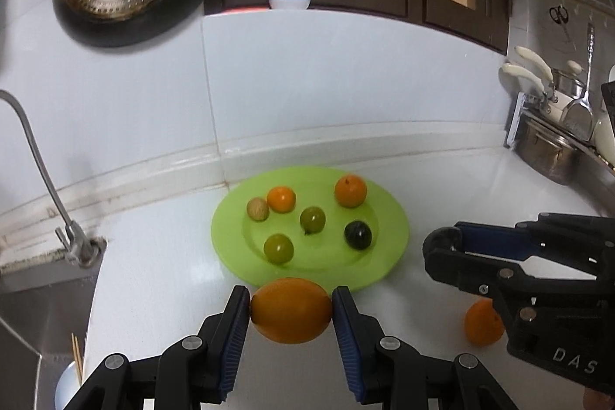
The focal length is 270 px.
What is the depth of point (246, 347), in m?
0.199
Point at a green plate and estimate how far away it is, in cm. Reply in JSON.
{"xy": [323, 258], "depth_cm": 26.5}
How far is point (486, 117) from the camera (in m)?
0.480
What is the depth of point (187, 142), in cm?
34.7
